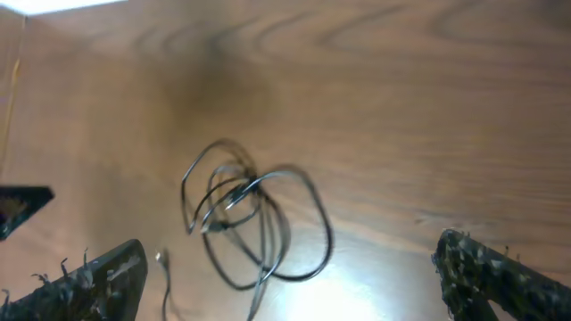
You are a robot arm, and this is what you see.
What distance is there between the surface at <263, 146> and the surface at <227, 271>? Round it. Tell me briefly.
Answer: It's about 8 inches.
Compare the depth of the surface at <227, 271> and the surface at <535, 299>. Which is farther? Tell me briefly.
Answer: Farther: the surface at <227, 271>
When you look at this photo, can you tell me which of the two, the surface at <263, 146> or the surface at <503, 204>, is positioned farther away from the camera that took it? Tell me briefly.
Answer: It's the surface at <263, 146>.
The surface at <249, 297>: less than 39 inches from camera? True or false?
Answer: true
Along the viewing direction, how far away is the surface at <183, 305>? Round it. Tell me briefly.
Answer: 19 inches.
